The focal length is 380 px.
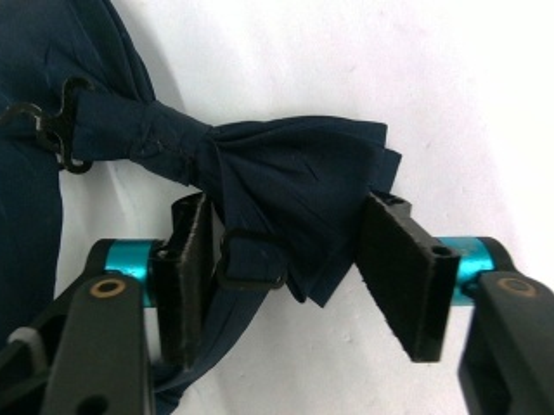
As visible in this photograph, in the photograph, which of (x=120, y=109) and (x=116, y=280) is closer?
(x=116, y=280)

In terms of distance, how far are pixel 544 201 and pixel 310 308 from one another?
77mm

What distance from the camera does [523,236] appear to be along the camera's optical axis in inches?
4.65

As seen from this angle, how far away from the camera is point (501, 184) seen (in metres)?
0.117

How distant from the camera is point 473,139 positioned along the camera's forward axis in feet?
0.378

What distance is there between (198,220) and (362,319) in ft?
0.203

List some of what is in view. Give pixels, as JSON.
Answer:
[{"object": "navy bow tie", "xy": [288, 163]}]

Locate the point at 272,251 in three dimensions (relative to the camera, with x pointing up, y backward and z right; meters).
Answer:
(-0.010, -0.089, -0.001)

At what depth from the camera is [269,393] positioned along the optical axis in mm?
113

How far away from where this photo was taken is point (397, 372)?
116mm

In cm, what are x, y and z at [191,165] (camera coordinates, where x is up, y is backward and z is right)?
(1.0, -8.9, -2.1)

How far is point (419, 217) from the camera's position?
4.52 inches

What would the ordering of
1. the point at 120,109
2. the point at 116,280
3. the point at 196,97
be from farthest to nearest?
the point at 196,97 > the point at 120,109 > the point at 116,280

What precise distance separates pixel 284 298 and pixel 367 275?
0.102 feet

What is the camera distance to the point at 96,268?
6.8cm

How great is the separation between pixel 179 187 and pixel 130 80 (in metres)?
0.029

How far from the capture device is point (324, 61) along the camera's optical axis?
11.0cm
